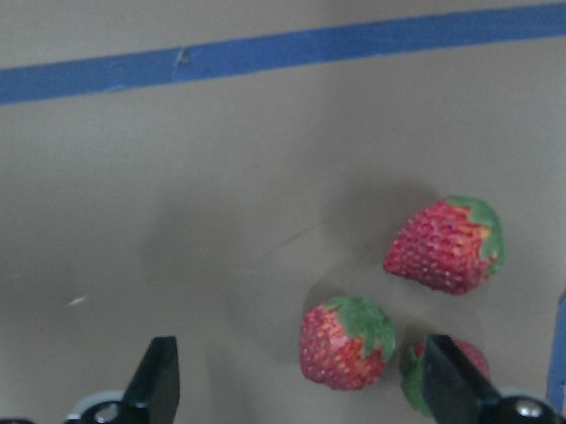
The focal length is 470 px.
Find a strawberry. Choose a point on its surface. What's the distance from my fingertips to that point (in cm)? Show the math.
Where the fingertips would meet: at (300, 356), depth: about 15.9 cm
Strawberry: at (448, 248), depth: about 14.5 cm
Ahead = object depth - fingertip depth = 14.5 - 15.9 = -1.4 cm
Right of the fingertips: about 4.4 cm
Down from the fingertips: about -3.6 cm
Distance = sqrt(ahead^2 + right^2 + down^2) = sqrt((-1.4)^2 + 4.4^2 + (-3.6)^2) = 5.9 cm
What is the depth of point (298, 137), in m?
0.15
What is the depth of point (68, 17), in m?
0.14
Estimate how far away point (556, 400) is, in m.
0.21
